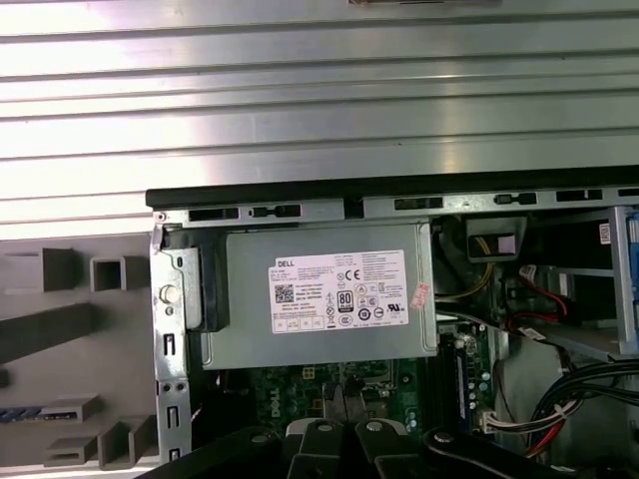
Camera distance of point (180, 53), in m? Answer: 0.387 m
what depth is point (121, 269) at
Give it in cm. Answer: 33.5 cm
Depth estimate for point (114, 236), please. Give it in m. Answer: 0.379 m
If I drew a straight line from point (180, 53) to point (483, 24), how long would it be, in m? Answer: 0.304 m
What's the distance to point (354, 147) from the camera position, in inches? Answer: 15.3 in
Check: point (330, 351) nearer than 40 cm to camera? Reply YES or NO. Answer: YES
